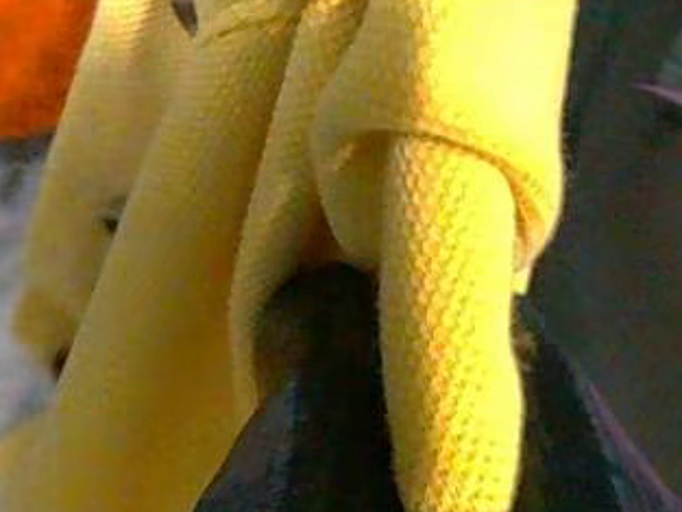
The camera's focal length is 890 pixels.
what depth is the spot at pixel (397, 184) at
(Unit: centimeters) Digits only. 6.7
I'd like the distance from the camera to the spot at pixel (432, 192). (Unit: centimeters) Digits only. 6.5
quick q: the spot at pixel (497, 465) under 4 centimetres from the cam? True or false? False.
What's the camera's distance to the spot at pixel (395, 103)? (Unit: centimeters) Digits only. 6.8
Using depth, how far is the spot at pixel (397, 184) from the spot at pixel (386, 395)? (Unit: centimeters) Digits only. 1.6
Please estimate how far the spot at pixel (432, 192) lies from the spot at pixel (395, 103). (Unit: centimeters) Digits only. 0.8
